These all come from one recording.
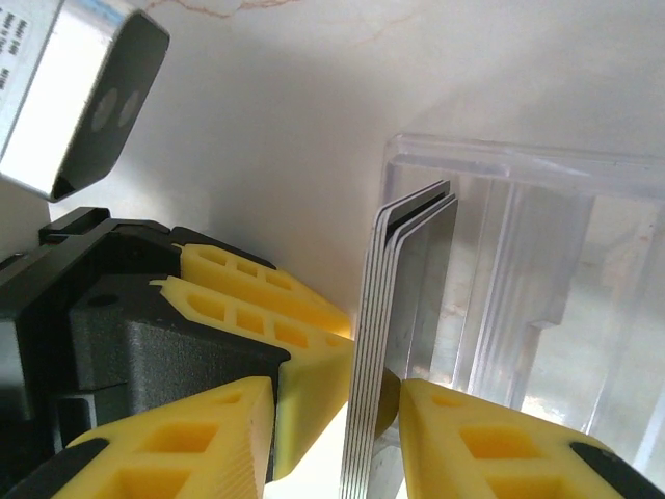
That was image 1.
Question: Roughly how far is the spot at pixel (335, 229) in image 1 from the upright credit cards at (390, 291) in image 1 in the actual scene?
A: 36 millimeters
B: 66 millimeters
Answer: B

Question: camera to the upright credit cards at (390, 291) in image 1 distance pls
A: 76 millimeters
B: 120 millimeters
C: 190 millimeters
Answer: A

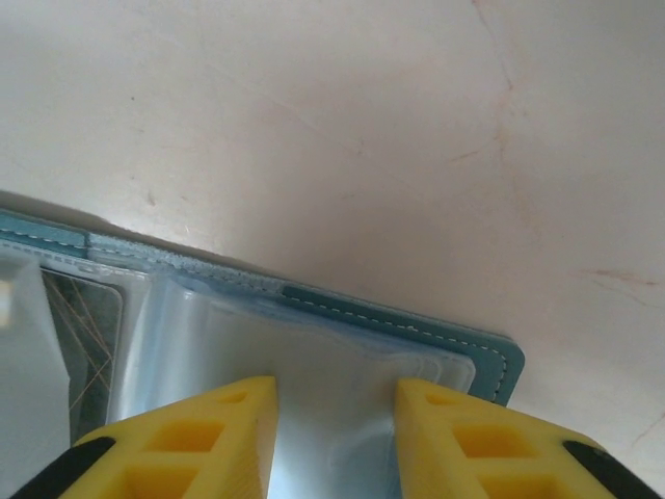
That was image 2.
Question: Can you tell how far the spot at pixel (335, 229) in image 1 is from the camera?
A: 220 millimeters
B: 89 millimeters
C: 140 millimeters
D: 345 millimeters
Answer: C

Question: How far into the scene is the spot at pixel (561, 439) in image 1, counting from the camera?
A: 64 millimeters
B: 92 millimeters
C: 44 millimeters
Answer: A

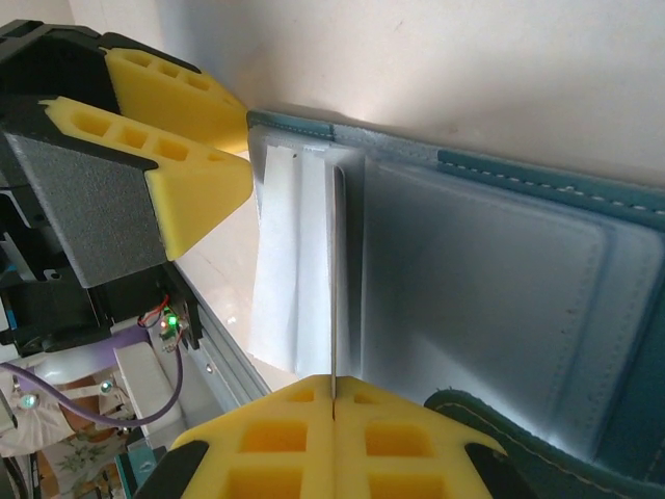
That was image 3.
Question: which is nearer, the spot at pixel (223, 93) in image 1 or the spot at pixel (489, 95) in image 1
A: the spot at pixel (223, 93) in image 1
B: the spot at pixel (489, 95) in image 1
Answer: B

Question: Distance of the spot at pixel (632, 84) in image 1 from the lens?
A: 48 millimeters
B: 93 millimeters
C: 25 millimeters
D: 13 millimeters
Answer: B

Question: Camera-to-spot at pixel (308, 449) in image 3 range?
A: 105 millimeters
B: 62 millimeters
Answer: B

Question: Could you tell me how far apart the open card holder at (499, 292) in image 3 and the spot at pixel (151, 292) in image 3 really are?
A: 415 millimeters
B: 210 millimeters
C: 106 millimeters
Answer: A

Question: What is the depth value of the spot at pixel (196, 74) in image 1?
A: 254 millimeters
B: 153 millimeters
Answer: B

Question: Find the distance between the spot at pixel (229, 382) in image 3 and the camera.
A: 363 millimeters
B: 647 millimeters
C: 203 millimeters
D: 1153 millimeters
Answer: A

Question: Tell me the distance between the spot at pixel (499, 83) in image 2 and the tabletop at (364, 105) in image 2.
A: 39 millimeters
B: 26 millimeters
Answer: B

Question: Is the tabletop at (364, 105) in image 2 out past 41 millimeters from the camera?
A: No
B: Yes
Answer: B

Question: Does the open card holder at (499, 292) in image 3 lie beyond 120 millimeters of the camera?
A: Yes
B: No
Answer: B

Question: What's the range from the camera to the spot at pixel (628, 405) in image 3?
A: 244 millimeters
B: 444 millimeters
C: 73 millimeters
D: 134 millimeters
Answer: C

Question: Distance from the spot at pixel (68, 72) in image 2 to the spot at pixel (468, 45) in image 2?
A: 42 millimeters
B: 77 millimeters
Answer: B

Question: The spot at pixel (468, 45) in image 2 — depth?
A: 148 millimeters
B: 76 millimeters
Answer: B

